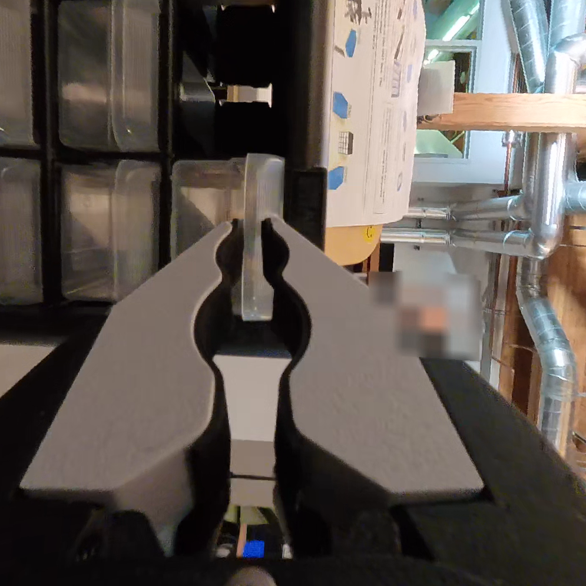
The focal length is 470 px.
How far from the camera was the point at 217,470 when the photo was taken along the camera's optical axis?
7.7 cm

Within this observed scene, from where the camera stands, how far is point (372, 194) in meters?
0.561

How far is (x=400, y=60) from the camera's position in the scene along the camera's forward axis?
0.558 metres

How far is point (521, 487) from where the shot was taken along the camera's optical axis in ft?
0.225

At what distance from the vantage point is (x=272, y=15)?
176 millimetres

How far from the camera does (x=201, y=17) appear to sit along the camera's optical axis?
7.43 inches

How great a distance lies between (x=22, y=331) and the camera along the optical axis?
0.558ft

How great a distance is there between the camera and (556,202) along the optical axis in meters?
3.090

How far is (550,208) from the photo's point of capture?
3.094 meters

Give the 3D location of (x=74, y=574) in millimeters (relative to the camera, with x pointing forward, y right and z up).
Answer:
(51, -24, -30)
